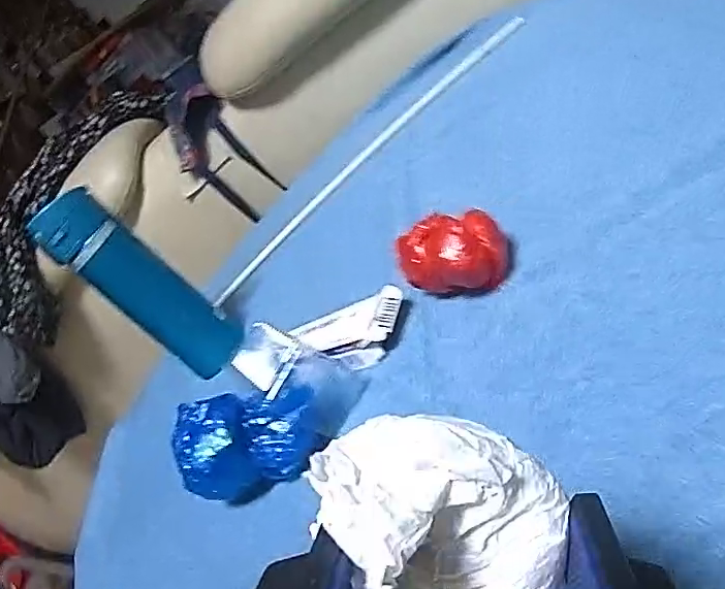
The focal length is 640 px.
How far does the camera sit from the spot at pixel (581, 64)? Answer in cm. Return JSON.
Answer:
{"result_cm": 50.1}
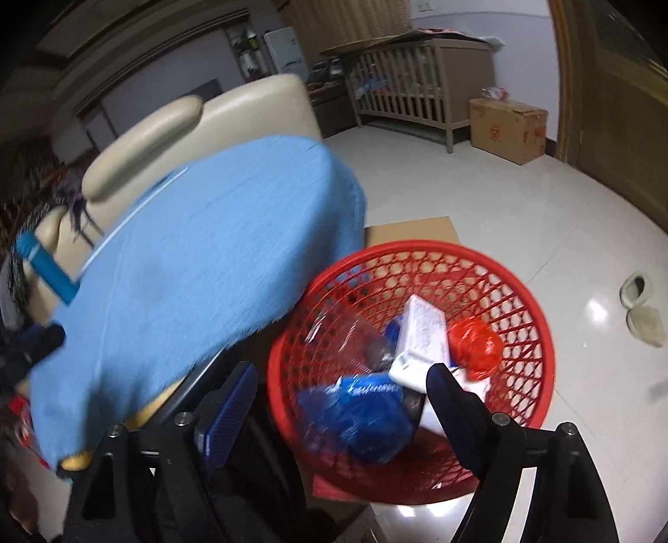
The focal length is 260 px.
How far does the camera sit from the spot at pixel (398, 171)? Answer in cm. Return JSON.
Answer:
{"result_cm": 156.5}
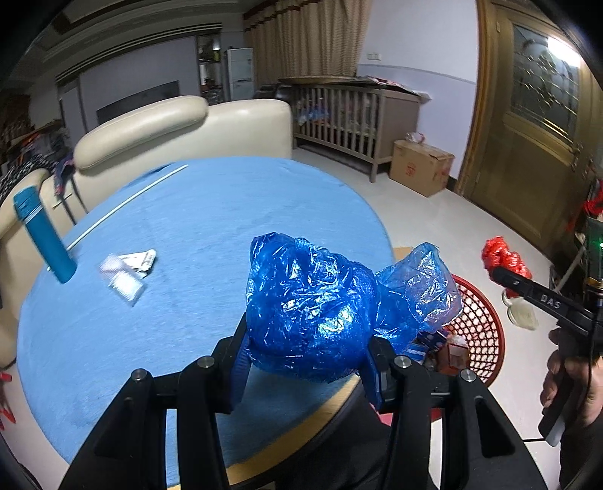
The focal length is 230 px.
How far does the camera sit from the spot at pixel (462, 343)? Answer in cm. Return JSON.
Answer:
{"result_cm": 31.6}
